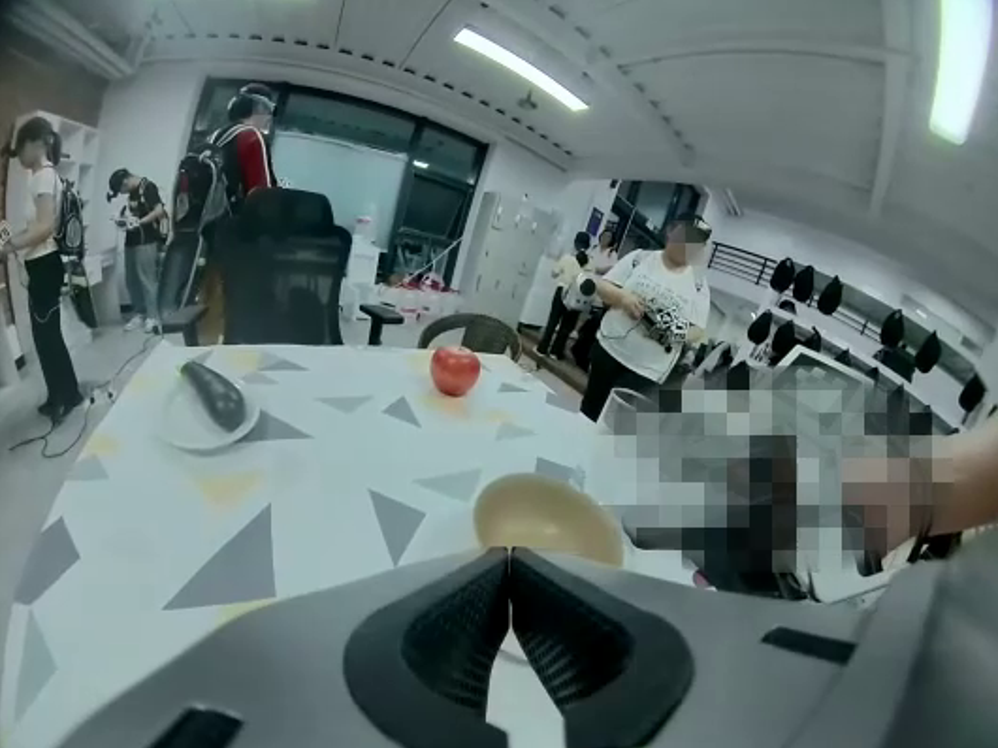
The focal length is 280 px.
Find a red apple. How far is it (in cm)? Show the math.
Location: (452, 370)
Edge pixels: (455, 347), (455, 396)
Span in the image = 396 − 347 = 49 px
Real span ≈ 7.5 cm
Distance = focal length × real span ÷ span in the image = 280 × 7.5 ÷ 49 = 42.9 cm
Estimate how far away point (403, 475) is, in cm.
27.0
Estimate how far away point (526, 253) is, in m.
3.42
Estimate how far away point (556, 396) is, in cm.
57.2
